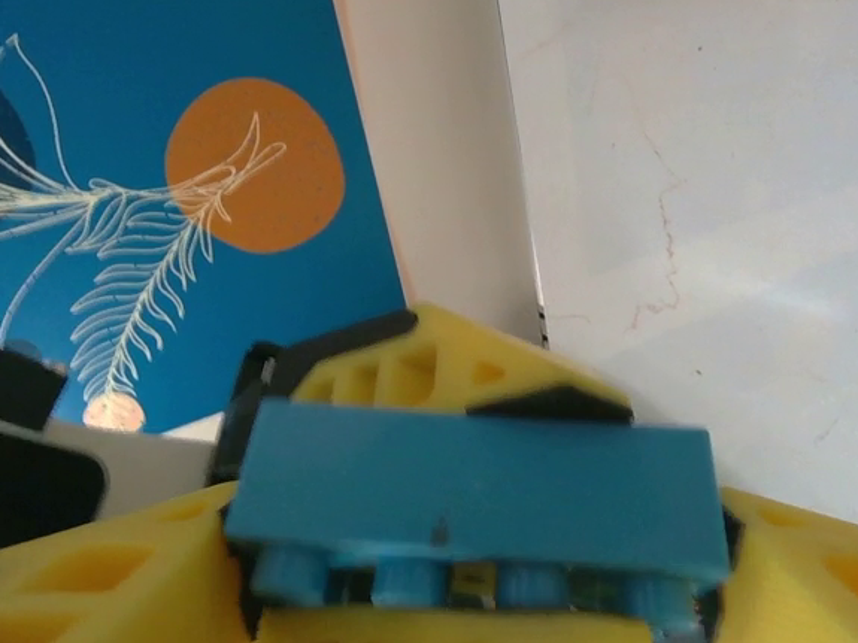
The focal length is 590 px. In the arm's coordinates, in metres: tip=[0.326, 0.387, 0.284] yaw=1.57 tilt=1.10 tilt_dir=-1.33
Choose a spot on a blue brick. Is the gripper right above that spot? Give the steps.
Blue brick: at (478, 499)
Going straight down, the gripper lands at: (483, 512)
Error right in the image ≈ 0.009 m
Error up in the image ≈ 0.020 m
Image right, in the arm's axes = (cos(yaw), sin(yaw)) = (cos(1.57), sin(1.57)) = (0.001, 1.000)
Image up, in the arm's axes = (-sin(yaw), cos(yaw)) = (-1.000, 0.001)
Move = error right × image right + error up × image up = 0.009 × (0.001, 1.000) + 0.020 × (-1.000, 0.001) = (-0.020, 0.009) m
New position = tip + move = (0.326, 0.387) + (-0.020, 0.009) = (0.306, 0.396) m
Distance to move = √((-0.020)² + 0.009²) = 0.022 m
Lined up (within 0.02 m)? 0.022 ≥ 0.02, so no
